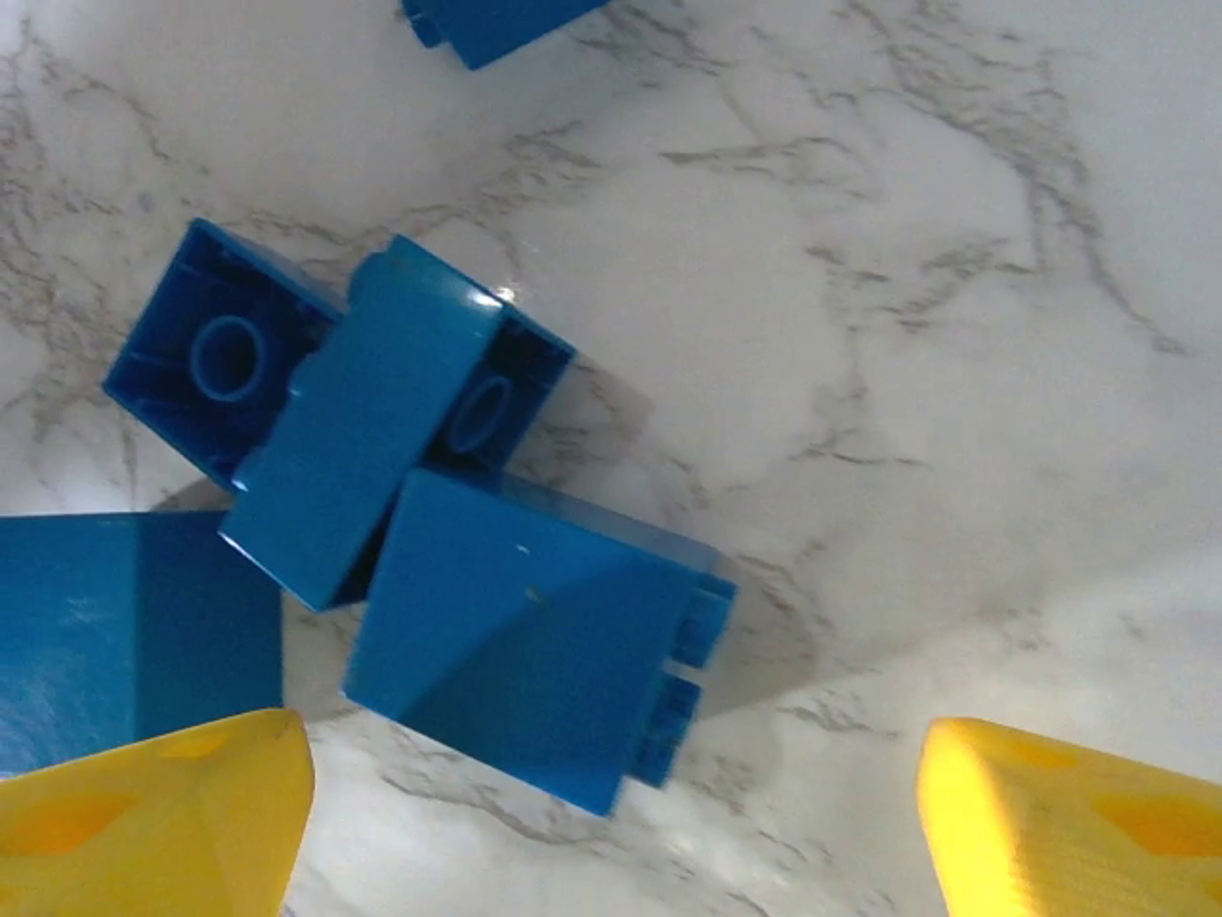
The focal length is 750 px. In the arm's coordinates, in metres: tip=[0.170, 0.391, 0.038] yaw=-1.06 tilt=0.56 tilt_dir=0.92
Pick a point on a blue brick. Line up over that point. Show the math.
Blue brick: pixel (526, 660)
Where the gripper would land: (615, 755)
Gap right in the image ≈ -0.009 m
Gap up in the image ≈ 0.012 m
Image right, in the arm's axes = (cos(yaw), sin(yaw)) = (cos(-1.06), sin(-1.06)) = (0.489, -0.872)
Image up, in the arm's axes = (-sin(yaw), cos(yaw)) = (0.872, 0.489)
Move = gap right × image right + gap up × image up = -0.009 × (0.489, -0.872) + 0.012 × (0.872, 0.489) = (0.006, 0.014) m
Target = tip + move = (0.170, 0.391) + (0.006, 0.014) = (0.176, 0.405) m
Length of the move = √(0.006² + 0.014²) = 0.015 m
Already lined up (within 0.02 m)? 0.015 < 0.02, so yes
